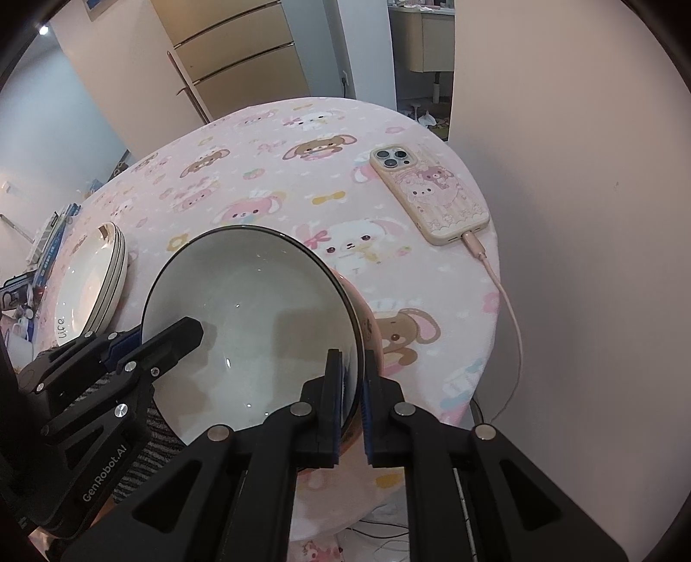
Going straight from the surface at (442, 403) to the surface at (290, 234) covers 21 cm.
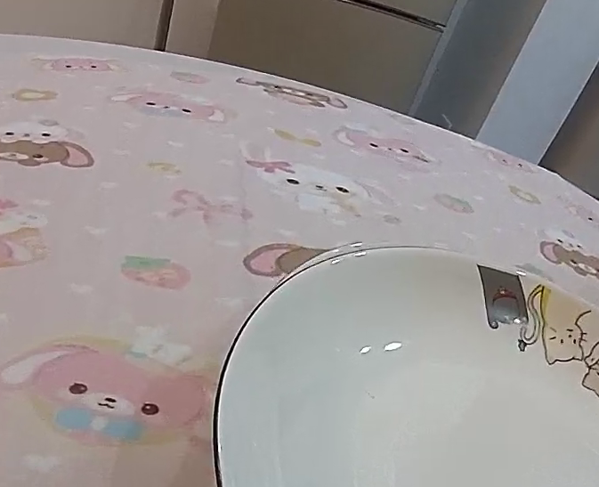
Going straight from the surface at (242, 312) to the surface at (335, 274) covers 7 cm.
